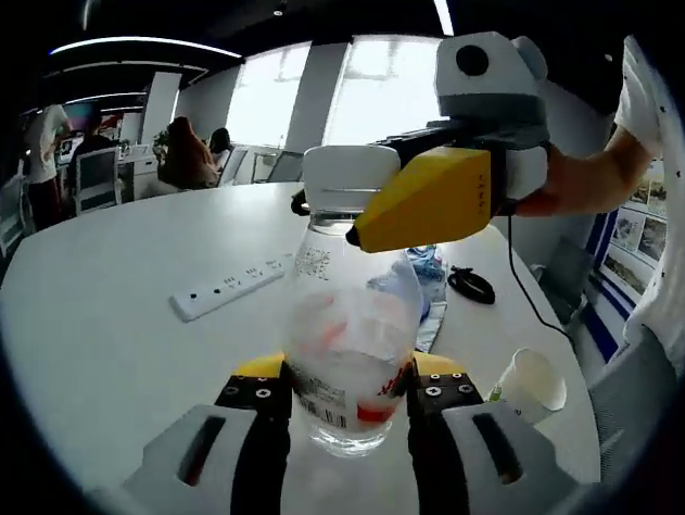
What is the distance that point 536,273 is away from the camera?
1374 mm

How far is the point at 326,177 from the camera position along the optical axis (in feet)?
0.233

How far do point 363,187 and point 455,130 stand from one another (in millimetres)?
96

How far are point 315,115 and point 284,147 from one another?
2.079 ft

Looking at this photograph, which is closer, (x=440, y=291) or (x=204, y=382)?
(x=204, y=382)

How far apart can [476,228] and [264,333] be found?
22.9cm

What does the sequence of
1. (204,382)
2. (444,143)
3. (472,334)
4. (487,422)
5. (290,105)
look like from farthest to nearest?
(290,105) > (472,334) > (204,382) > (444,143) > (487,422)

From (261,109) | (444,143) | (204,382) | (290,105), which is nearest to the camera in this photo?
(444,143)

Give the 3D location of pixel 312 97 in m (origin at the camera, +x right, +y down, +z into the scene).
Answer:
(-0.419, -2.117, 2.479)

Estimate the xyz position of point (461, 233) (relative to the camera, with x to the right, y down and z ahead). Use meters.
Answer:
(0.038, -0.008, 0.066)

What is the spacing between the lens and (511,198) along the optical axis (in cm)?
7.1

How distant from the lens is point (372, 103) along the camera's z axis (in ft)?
7.316

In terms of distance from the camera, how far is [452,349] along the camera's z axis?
25.9 centimetres

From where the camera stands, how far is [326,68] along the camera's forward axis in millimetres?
2264

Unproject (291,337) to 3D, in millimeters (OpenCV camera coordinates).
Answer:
(-20, 31, 85)

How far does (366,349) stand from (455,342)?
261mm

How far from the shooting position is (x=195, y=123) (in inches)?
150.93

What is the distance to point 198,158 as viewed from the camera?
1.359 meters

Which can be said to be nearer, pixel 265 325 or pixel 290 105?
pixel 265 325

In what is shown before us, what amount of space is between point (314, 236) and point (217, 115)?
511.0 cm

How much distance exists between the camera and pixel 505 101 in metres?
0.085

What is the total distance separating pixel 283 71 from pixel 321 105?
46.56 inches

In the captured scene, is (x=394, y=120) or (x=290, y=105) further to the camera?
(x=290, y=105)
